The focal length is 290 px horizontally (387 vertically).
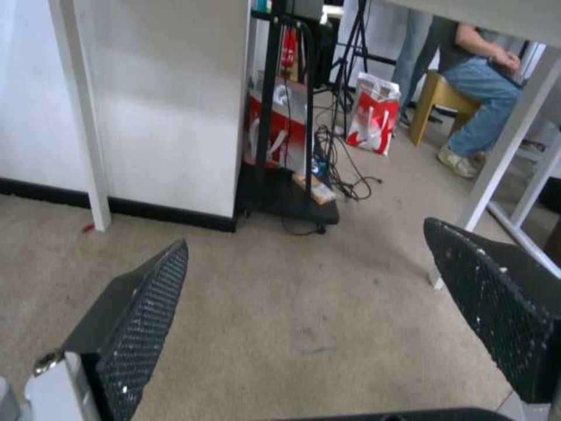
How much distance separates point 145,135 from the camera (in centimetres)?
89.9

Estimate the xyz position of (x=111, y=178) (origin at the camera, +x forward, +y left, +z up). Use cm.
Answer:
(95.9, 57.5, 9.4)

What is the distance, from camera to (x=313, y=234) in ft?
3.783

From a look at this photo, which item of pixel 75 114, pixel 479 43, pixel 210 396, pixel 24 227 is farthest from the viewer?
pixel 479 43

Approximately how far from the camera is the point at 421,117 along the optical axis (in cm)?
209.0

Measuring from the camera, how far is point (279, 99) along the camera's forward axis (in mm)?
1051

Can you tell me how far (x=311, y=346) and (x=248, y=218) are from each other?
0.480 metres

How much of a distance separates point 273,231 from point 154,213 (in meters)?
0.439

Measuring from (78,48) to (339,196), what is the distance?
1.086 m

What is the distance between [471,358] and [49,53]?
141.4cm

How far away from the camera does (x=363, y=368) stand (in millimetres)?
784

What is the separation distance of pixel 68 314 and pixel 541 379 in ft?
2.997

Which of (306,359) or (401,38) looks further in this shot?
(401,38)

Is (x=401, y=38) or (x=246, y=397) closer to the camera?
(x=246, y=397)

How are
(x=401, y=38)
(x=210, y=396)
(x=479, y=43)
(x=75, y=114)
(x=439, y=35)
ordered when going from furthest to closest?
1. (x=401, y=38)
2. (x=439, y=35)
3. (x=479, y=43)
4. (x=75, y=114)
5. (x=210, y=396)

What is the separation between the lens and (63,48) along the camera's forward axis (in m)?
0.689

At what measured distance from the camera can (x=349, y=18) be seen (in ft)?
8.221

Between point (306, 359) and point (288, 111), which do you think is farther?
point (288, 111)

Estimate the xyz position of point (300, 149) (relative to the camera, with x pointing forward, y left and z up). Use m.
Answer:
(1.115, -0.078, 0.194)

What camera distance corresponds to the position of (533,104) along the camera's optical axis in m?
0.754

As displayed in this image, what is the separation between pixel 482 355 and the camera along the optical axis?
88.5 centimetres

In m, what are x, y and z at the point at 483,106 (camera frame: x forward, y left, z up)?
(1.806, -1.306, 0.529)

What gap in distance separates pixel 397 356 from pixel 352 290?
21.2 cm
